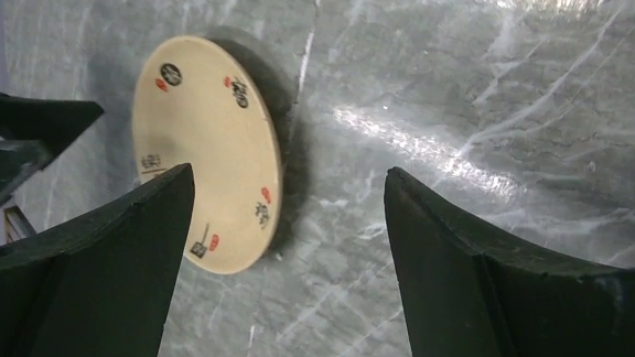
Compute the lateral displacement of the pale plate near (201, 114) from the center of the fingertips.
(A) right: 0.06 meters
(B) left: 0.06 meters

B

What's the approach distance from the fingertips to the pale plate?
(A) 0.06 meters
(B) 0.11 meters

B

